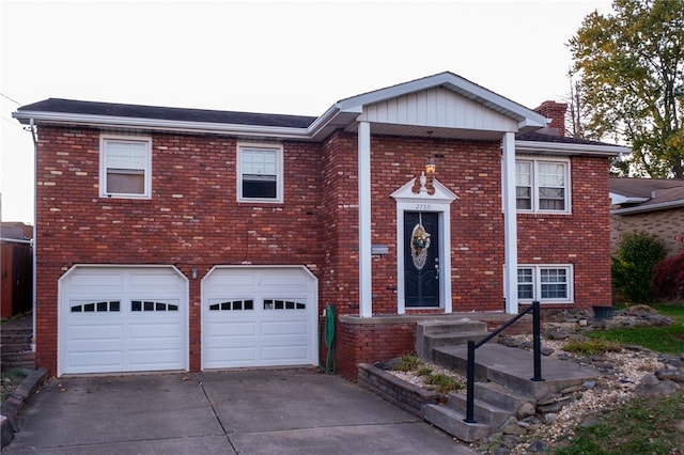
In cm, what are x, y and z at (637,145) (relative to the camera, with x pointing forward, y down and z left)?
(2848, -340, -1229)

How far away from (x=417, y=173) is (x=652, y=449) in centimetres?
738

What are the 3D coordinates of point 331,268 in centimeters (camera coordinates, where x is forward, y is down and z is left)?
(1308, 79, 19)

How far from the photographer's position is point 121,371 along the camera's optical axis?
12828 millimetres

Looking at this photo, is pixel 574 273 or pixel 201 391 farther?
pixel 574 273

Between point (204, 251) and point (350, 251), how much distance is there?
112 inches

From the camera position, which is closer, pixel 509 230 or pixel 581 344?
pixel 581 344

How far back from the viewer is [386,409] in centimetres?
978

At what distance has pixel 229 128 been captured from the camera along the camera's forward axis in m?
13.0

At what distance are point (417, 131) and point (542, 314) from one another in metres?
5.14

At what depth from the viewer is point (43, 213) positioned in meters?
12.3

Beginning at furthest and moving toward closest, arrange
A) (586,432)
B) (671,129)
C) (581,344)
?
(671,129), (581,344), (586,432)

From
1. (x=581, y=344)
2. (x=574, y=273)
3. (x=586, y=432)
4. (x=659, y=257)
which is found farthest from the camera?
(x=659, y=257)

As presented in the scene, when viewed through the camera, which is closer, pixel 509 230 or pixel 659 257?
pixel 509 230

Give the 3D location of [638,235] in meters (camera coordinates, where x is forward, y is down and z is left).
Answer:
(21.53, 0.25, -9.33)

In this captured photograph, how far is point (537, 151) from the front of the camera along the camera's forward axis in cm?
1497

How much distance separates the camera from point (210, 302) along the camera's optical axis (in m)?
13.4

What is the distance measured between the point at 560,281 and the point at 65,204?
10.4 m

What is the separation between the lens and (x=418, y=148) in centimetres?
1318

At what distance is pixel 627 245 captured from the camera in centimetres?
2105

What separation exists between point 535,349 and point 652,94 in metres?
23.2

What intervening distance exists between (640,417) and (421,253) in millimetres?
6312

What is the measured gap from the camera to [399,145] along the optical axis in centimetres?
1306
